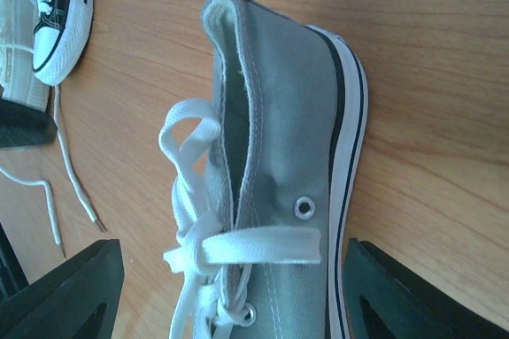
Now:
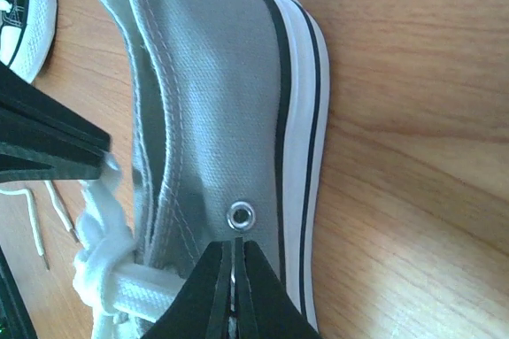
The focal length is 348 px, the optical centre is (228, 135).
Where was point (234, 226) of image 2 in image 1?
[298, 215]
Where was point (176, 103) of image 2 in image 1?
[260, 117]
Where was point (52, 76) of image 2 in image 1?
[82, 77]
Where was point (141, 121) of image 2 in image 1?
[223, 129]
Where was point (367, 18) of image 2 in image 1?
[401, 61]
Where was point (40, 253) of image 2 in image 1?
[57, 242]
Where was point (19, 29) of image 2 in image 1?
[57, 31]
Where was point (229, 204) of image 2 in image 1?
[296, 198]
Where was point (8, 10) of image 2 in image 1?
[48, 12]
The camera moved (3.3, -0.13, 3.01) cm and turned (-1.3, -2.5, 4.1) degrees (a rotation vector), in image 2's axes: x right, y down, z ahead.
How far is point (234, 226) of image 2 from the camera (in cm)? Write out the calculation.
In image 1: (298, 215)
Lens distortion: small
Corrected for the turn = (298, 215) rotated by (1.3, 2.5, -4.1) degrees = (319, 202)
Parallax in x = 319 - 234 = 85 px
Pixels from centre = 319 - 228 = 91 px
Depth = (focal length * move right - pixels from centre * move ahead) / parallax = (348 * 3.3 - 91 * 3.01) / 85 = (1148.4 - 273.91) / 85 = 874.49 / 85 = 10.3 cm
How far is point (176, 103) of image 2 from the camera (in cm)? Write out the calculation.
In image 1: (260, 117)
Lens distortion: small
Corrected for the turn = (260, 117) rotated by (1.3, 2.5, -4.1) degrees = (274, 106)
Parallax in x = 274 - 176 = 98 px
Pixels from centre = 274 - 228 = 46 px
Depth = (focal length * move right - pixels from centre * move ahead) / parallax = (348 * 3.3 - 46 * 3.01) / 98 = (1148.4 - 138.46) / 98 = 1009.94 / 98 = 10.3 cm
